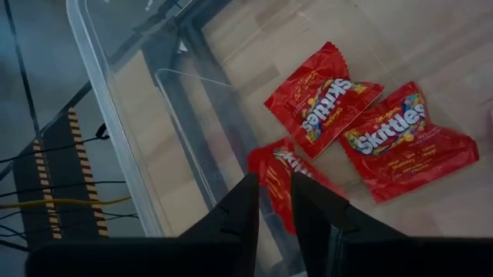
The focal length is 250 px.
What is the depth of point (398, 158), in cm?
18.7
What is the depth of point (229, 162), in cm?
26.8
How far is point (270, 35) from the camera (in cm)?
25.5
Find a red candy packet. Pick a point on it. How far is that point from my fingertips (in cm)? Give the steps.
Where the fingertips would meet: pixel (271, 184), depth ≈ 11.0 cm
Red candy packet: pixel (404, 151), depth ≈ 18.4 cm
Forward = object depth - fingertip depth = 18.4 - 11.0 = 7.4 cm
Right of the fingertips ≈ 10.6 cm
Down from the fingertips ≈ -1.1 cm
Distance = √(forward² + right² + down²) = √(7.4² + 10.6² + (-1.1)²) = 13.0 cm
